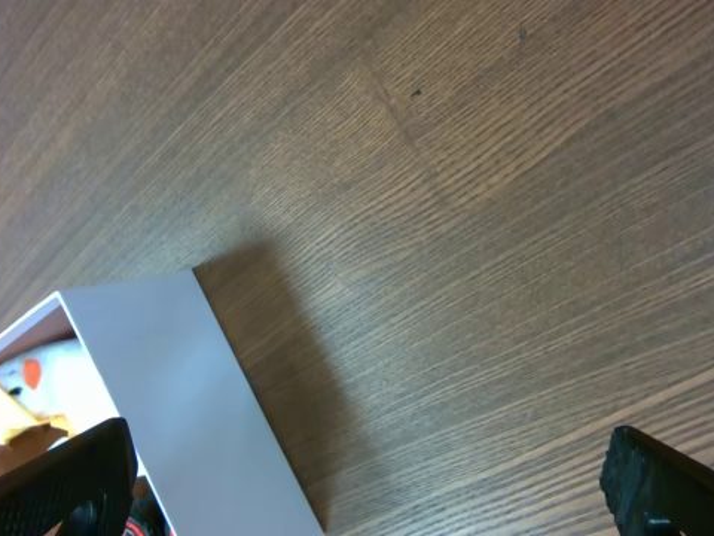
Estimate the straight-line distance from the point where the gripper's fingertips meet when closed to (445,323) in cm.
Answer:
16.6

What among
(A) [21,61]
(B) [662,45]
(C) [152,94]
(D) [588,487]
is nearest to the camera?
(B) [662,45]

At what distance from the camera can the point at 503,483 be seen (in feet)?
0.826

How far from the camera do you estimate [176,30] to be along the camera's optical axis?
30.2 centimetres

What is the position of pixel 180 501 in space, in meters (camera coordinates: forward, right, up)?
(0.235, -0.084, -0.112)

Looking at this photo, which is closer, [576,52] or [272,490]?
[576,52]

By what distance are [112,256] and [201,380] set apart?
12.8cm

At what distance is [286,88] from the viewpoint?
277 millimetres

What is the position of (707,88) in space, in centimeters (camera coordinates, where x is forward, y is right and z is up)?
(19.6, 14.9, 7.6)

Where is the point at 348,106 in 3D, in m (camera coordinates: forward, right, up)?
(0.262, -0.004, 0.088)

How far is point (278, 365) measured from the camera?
301 mm

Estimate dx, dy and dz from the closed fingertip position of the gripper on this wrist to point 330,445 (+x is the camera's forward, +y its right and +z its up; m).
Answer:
(0.197, -0.019, -0.073)

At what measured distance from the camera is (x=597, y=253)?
0.725ft

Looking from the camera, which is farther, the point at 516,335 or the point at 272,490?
the point at 272,490

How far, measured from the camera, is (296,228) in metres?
0.284

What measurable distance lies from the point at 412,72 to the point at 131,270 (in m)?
0.231

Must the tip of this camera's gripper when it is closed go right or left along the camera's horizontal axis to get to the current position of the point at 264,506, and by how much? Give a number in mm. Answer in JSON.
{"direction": "left", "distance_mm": 56}

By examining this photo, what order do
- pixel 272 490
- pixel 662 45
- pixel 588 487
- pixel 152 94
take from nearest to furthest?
pixel 662 45 → pixel 588 487 → pixel 272 490 → pixel 152 94

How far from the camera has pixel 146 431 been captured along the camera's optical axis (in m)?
0.239

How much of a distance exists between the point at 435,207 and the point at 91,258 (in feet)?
0.840

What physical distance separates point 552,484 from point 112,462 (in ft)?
0.735

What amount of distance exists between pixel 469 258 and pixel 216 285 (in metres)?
0.162

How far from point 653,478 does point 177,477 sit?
22.4 centimetres

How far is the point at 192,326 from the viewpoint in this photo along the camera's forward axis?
297 millimetres

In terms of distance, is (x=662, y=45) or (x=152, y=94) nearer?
(x=662, y=45)

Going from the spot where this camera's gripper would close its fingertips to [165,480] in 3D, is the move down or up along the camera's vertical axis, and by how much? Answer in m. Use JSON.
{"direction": "down", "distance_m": 0.067}

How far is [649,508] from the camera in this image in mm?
78
